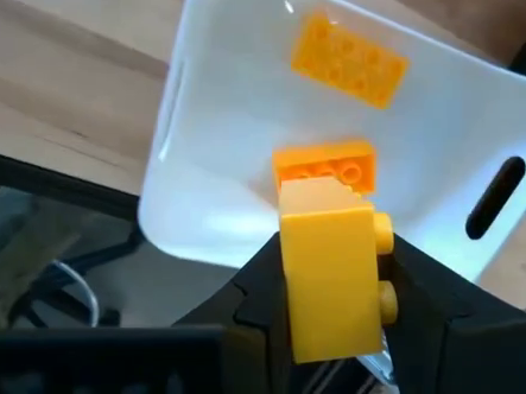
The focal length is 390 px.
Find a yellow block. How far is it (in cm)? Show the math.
Position in the image: (331, 240)
Endpoints: (283, 272), (376, 263)
Apparent size = √((376 − 283)² + (272 − 263)²) = 93 px
Physical size ≈ 2.0 cm
Distance from the camera = focal length × physical size ÷ apparent size = 390 × 2.0 ÷ 93 = 8.4 cm
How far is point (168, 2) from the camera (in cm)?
21.2
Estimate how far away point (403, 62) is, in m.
0.23
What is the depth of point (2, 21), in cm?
20.4
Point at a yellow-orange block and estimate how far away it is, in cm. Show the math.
Position in the image: (340, 59)
Endpoints: (299, 37), (398, 87)
Apparent size = √((398 − 299)² + (87 − 37)²) = 111 px
Physical size ≈ 6.9 cm
Distance from the camera = focal length × physical size ÷ apparent size = 390 × 6.9 ÷ 111 = 24.2 cm
